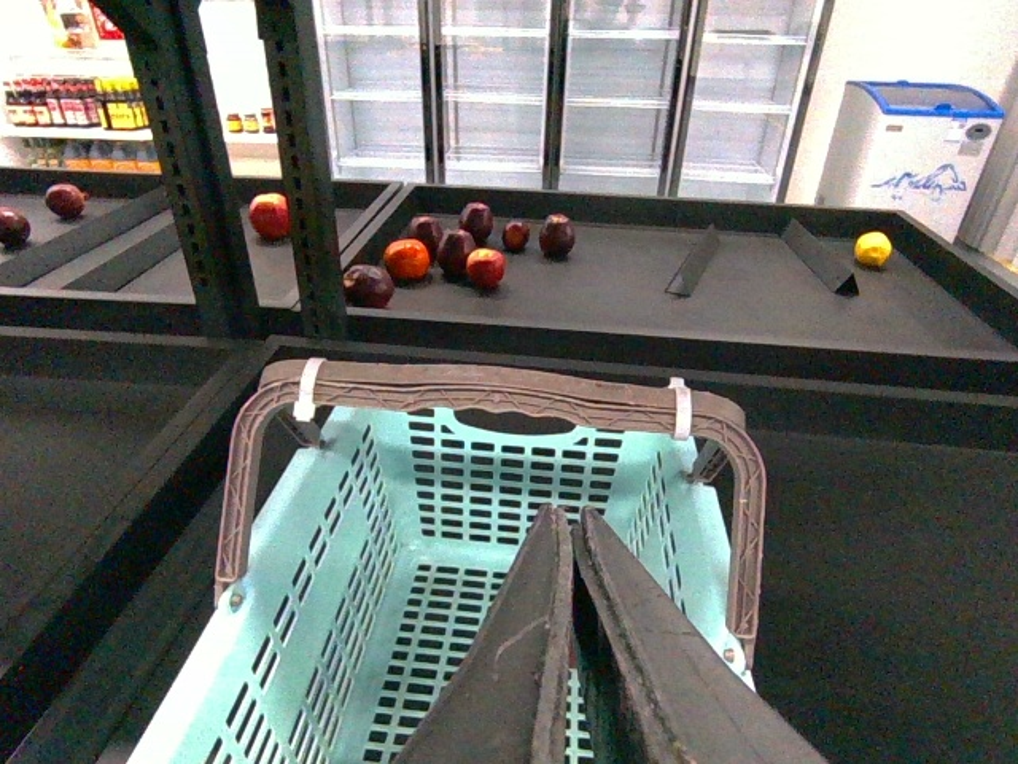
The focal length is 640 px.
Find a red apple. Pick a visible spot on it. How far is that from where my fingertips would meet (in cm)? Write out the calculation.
Where the fingertips would meet: at (564, 522), depth ≈ 10.2 cm
Red apple: at (485, 263), depth ≈ 118.6 cm
Ahead = object depth - fingertip depth = 118.6 - 10.2 = 108.4 cm
Right of the fingertips ≈ -5.1 cm
Down from the fingertips ≈ -25.5 cm
Straight-line distance = sqrt(ahead^2 + right^2 + down^2) = sqrt(108.4^2 + (-5.1)^2 + (-25.5)^2) = 111.5 cm
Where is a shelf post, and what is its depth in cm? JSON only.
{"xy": [288, 32], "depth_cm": 67.1}
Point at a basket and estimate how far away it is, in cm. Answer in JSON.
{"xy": [390, 529], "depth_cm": 59.4}
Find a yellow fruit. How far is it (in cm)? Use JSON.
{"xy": [875, 247], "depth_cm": 131.9}
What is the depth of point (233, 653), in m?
0.332
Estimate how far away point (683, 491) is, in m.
0.443
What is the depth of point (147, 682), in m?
0.499
